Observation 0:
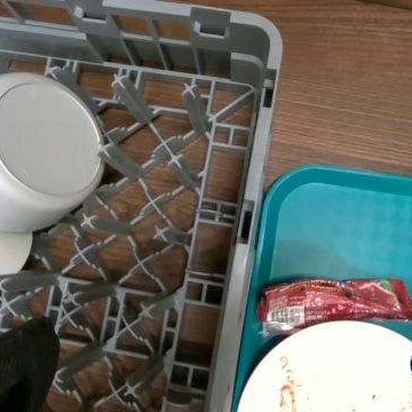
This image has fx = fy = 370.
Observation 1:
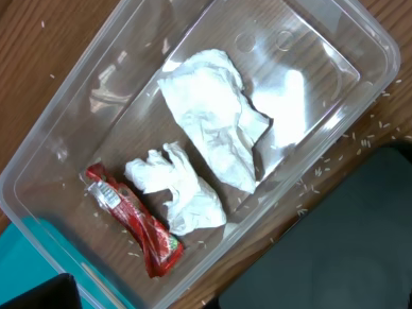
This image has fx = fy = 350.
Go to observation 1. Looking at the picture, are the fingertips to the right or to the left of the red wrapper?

right

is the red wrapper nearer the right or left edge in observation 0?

right

